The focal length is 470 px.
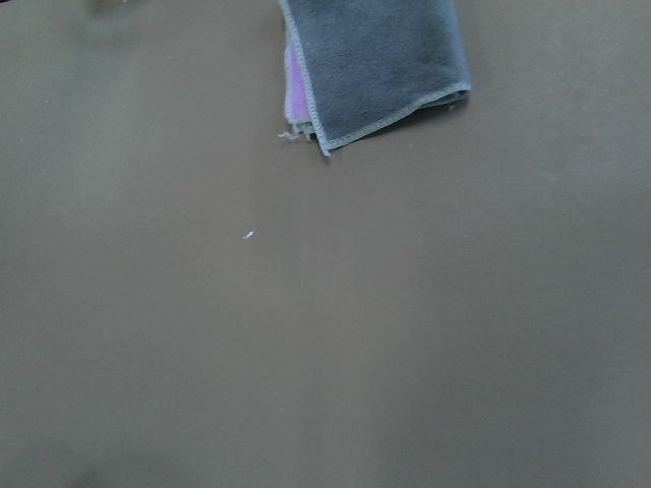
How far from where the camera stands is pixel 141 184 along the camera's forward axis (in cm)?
39.4

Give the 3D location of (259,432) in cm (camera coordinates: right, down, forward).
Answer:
(-4.6, 13.0, 32.2)

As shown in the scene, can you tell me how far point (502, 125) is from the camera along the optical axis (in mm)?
301

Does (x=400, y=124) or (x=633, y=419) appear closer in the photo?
(x=633, y=419)

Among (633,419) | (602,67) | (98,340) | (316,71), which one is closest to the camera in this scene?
(633,419)

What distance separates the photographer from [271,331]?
332mm

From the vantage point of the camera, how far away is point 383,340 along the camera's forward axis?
30.4 cm

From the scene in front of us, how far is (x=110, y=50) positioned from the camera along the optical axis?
1.423ft

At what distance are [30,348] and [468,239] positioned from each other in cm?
37.5

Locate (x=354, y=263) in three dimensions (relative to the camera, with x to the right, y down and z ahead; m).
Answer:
(0.019, 0.015, 0.319)

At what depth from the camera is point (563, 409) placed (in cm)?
26.4

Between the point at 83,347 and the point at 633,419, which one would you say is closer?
the point at 633,419

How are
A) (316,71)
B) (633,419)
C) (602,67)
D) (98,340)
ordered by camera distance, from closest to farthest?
(633,419) < (602,67) < (316,71) < (98,340)

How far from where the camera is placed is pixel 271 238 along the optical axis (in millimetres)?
344

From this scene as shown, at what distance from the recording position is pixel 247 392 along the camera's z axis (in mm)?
330

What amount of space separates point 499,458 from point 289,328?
5.99 inches

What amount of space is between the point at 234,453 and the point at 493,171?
0.845 feet

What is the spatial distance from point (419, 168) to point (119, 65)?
295 mm

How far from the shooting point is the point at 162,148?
0.393 metres

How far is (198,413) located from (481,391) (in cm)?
19.7

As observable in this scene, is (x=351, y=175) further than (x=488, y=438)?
Yes

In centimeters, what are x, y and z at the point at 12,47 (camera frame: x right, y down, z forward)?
(-32.5, -20.3, 48.4)

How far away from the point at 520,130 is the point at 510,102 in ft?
0.068
